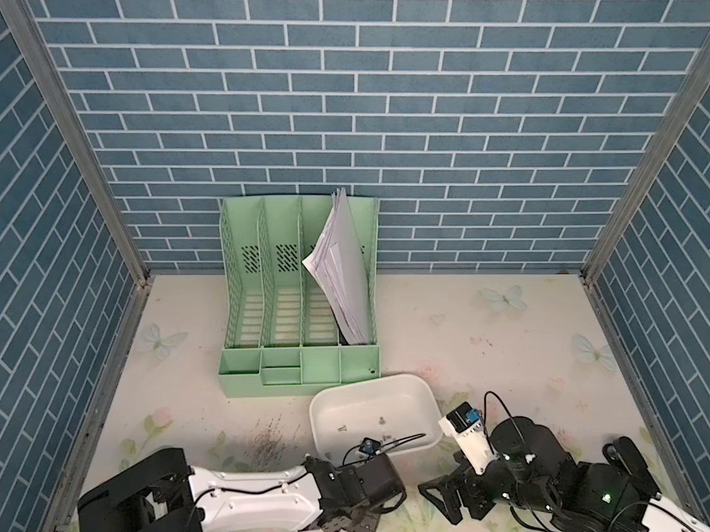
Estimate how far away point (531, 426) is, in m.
0.570
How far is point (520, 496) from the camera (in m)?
0.602
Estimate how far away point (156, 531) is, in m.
0.433
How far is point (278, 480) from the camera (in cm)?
55.1
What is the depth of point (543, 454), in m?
0.538
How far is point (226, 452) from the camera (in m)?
0.918
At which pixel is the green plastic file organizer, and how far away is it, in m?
(280, 333), 1.104 m
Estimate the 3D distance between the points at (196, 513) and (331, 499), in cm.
19.6
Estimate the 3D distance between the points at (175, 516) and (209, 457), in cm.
49.8
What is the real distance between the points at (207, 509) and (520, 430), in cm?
34.8
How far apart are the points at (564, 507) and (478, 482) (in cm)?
12.4
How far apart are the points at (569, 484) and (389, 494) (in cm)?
23.5
